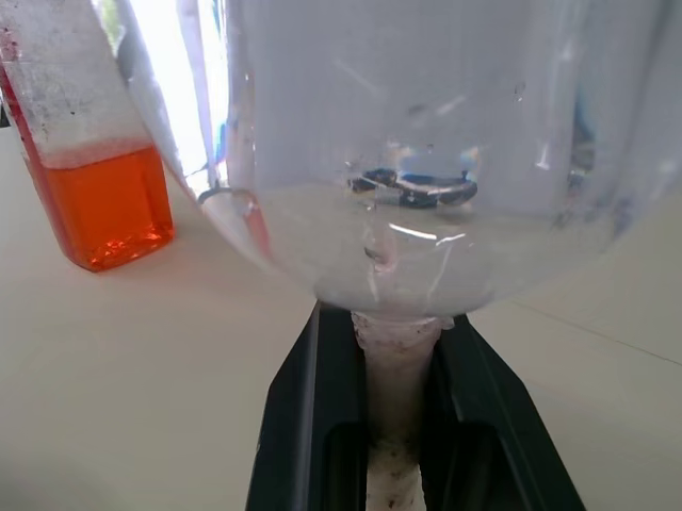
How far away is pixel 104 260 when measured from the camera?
22.6cm

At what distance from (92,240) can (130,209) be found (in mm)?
25

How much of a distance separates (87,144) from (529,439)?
22.1 cm

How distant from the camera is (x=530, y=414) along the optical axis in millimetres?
60

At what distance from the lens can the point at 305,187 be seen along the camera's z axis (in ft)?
0.201

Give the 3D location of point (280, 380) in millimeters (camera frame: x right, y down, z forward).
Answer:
(-8, 19, 63)

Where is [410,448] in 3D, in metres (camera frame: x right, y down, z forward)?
(0.013, 0.032, 0.070)

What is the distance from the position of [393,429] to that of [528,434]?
0.020m

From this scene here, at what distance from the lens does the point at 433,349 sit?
0.219 feet

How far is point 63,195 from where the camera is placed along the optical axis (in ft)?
0.678

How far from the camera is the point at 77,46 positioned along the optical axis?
0.184m

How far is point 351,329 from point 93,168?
0.194 metres

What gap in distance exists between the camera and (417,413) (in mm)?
68

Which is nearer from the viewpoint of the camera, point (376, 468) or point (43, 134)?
point (376, 468)

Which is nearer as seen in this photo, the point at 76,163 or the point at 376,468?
the point at 376,468

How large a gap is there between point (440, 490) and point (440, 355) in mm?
20

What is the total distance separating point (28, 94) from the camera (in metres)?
0.182

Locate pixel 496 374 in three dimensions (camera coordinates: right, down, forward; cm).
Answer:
(2.4, 1.8, 6.3)

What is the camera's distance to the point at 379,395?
6.6 centimetres
